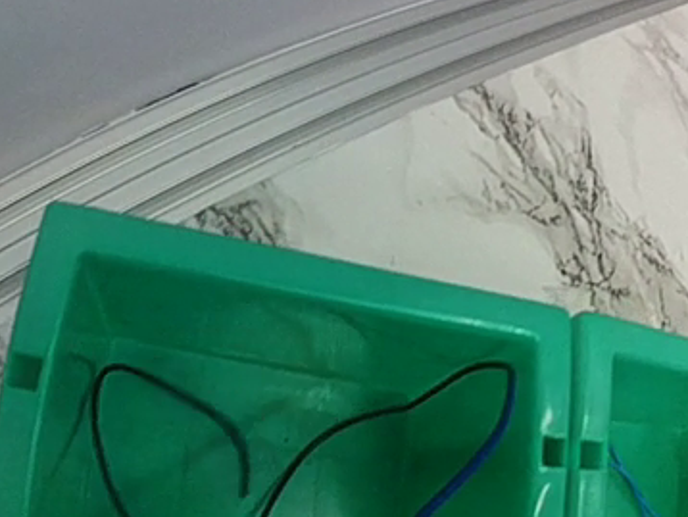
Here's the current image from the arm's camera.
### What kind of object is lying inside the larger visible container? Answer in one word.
Wire

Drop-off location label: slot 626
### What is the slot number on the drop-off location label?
The drop-off location is slot 626.

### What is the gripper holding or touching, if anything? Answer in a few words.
No gripper is visible

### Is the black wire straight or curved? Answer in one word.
Curved

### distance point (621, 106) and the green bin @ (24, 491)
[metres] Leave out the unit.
0.293

